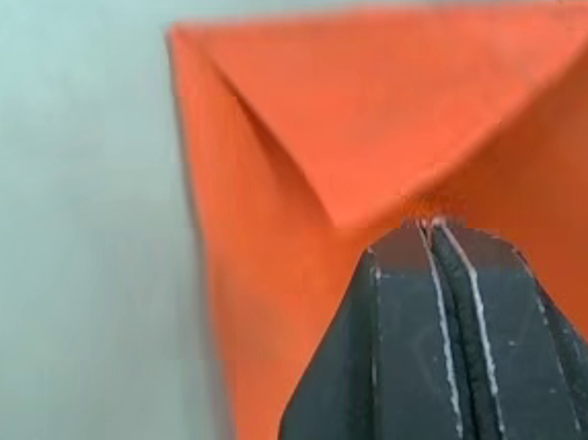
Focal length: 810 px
Find out if point (366, 381) is farther than 1.5 inches from the camera
True or false?
true
What's the difference between how far point (91, 214) is and how far point (424, 408) is from the camera (inches)?
3.5
what is distance of point (50, 93) to the camera
(Unit: inches)
6.3
Estimate the camera's range to point (44, 311). (Unit: inches)
5.5
Say the depth of point (81, 120). (Unit: inches)
6.3
What distance separates point (77, 149) from the camera (inches)?
6.1
